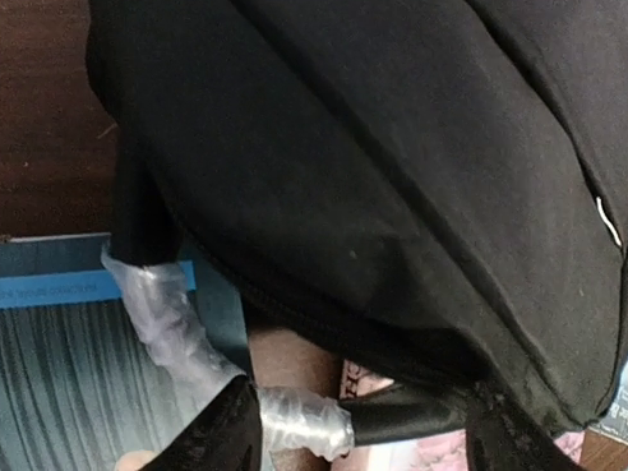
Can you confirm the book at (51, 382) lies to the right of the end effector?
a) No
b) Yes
a)
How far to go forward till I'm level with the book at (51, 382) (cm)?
1.0 cm.
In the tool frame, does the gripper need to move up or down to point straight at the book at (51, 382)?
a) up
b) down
b)
